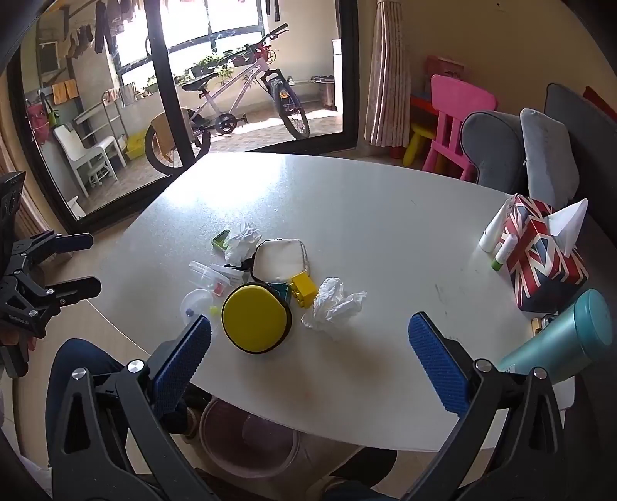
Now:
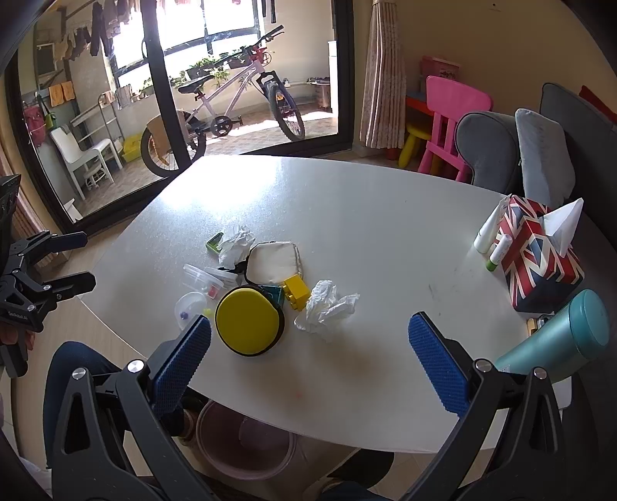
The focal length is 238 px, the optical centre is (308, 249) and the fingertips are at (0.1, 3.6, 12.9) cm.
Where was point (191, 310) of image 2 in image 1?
[196, 307]
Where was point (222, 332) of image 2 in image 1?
[228, 329]
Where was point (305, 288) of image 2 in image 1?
[313, 285]
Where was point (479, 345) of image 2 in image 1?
[485, 344]
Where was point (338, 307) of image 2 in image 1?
[345, 305]
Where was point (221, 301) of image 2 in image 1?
[227, 298]
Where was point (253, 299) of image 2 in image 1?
[260, 296]
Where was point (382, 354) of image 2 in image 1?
[388, 353]
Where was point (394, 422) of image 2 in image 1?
[398, 422]
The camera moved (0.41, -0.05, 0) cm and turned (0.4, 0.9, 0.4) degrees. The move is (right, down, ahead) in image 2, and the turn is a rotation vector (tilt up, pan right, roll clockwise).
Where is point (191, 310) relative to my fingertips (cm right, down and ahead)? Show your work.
In image 1: (196, 307)
Lens distortion: too large to triangulate
Estimated depth ≈ 28.7 cm
Right of the camera ≈ -16.0 cm
Down from the camera ≈ 8.2 cm
Offset = (right, down, depth) − fingertips = (-16.0, 8.2, 28.7) − (0.1, 3.6, 12.9) = (-16.1, 4.6, 15.8) cm
Between the fingers? no
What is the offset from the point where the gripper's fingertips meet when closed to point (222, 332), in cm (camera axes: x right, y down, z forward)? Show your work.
In image 1: (228, 329)
Lens distortion: small
With the camera's turn undone = (228, 329) rotated by (-0.4, -0.9, -0.4) degrees = (224, 332)
Parallax in x = 224 − 222 = 2 px, too small to triangulate
Estimated depth ≈ 24.2 cm
Right of the camera ≈ -9.7 cm
Down from the camera ≈ 9.2 cm
Offset = (right, down, depth) − fingertips = (-9.7, 9.2, 24.2) − (0.1, 3.6, 12.9) = (-9.8, 5.6, 11.3) cm
Between the fingers? no
